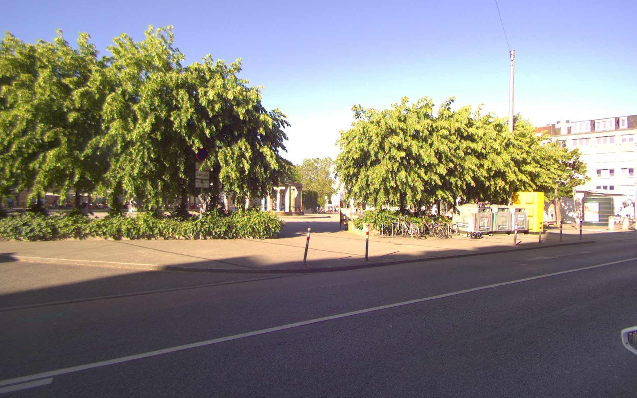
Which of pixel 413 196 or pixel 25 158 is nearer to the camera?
pixel 25 158

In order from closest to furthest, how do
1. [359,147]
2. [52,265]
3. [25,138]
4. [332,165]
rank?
1. [52,265]
2. [25,138]
3. [359,147]
4. [332,165]

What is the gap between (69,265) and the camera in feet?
26.2

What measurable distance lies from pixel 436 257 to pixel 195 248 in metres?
7.71

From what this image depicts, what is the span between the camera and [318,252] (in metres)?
10.5

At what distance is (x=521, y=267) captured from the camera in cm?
824

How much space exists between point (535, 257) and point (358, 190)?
8.56 m

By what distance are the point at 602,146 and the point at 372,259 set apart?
7876 cm

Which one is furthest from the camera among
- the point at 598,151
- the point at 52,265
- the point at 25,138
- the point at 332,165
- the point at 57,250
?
the point at 598,151

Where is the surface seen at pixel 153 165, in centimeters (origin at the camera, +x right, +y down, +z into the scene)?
(-662, -136, 1292)

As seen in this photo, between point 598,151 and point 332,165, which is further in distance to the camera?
point 598,151

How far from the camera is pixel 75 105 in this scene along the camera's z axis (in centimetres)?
1185

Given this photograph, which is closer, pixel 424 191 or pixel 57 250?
pixel 57 250

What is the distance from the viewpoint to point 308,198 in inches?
2871

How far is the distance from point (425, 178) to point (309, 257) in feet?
31.3

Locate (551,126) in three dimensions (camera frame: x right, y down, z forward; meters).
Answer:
(51.42, -16.01, 72.97)

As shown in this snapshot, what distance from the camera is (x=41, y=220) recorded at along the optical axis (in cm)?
1191

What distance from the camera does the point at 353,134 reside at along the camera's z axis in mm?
17238

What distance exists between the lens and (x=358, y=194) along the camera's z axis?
54.3 feet

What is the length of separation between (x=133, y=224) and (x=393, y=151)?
11.4m

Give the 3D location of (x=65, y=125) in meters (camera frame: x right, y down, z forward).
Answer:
(-9.15, -2.62, 11.70)

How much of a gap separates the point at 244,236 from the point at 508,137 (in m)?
15.7

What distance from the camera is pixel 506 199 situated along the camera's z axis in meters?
20.2
